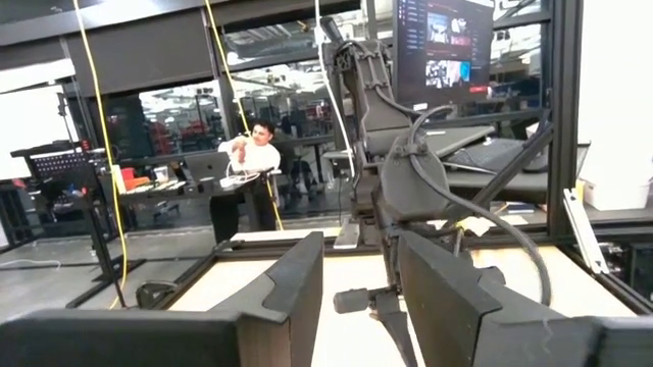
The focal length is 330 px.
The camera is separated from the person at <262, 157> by 2.47 m.
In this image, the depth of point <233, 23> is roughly 3.16 m.
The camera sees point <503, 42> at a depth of 3.29 m.
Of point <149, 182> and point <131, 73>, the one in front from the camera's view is point <149, 182>.
